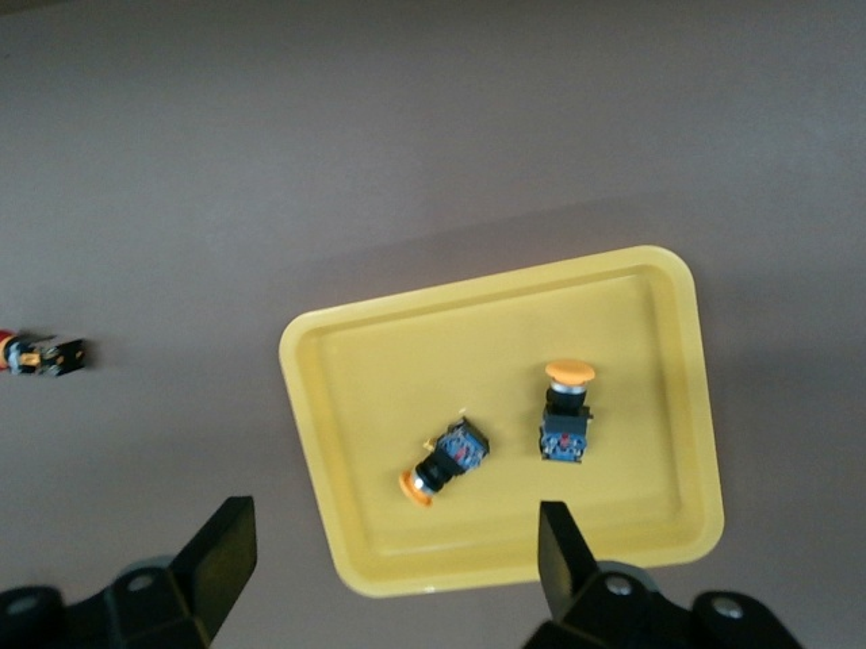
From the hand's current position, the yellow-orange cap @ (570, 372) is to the right.
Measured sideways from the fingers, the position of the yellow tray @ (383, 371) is 3.3 centimetres to the left.
